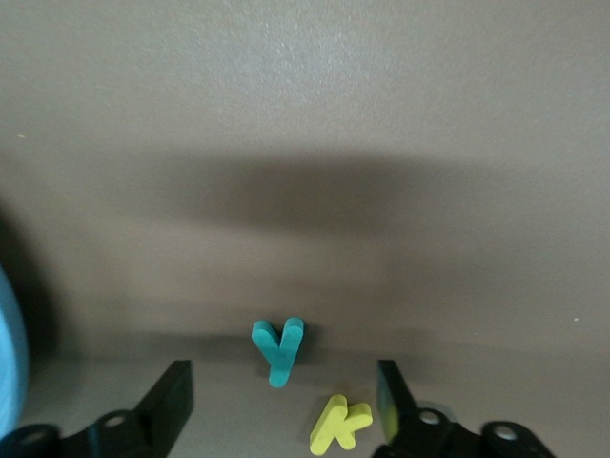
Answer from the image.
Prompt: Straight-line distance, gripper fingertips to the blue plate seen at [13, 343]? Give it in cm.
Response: Estimated at 10.9cm.

